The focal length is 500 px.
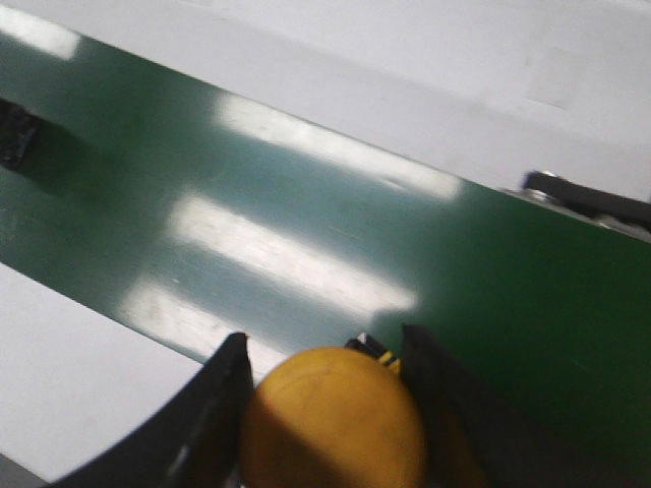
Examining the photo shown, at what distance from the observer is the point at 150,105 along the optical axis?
30.3 centimetres

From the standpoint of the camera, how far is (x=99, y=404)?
1.156 ft

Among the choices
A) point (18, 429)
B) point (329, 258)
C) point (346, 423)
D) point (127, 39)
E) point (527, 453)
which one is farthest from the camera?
point (127, 39)

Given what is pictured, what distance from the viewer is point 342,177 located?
27.5cm

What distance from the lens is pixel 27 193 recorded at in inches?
12.09

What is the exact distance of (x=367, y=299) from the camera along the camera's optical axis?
26.3cm

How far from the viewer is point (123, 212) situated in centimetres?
29.4

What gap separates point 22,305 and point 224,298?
19.7cm

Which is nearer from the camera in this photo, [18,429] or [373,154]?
[373,154]

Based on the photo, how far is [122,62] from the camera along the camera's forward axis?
0.311m

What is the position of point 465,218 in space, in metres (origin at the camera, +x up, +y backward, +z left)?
(0.007, -0.260, -0.074)

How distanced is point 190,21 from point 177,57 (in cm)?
3.0

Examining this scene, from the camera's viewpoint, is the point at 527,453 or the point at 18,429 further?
the point at 18,429

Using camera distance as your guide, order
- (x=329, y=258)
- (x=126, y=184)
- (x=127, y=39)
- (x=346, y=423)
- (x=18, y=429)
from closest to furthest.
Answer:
(x=346, y=423) → (x=329, y=258) → (x=126, y=184) → (x=18, y=429) → (x=127, y=39)

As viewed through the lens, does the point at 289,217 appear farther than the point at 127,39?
No

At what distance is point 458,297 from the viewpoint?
25.5cm

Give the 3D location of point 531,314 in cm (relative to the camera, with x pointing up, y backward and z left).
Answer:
(-4.1, -24.8, -10.3)

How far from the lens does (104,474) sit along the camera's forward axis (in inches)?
2.52

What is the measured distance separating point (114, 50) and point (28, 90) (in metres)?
0.062

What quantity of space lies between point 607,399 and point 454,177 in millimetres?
128

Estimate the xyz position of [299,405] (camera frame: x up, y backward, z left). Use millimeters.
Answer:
(-31, -89, 4)

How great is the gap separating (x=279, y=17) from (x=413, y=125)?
0.436 feet

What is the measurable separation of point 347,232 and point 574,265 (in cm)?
11.4
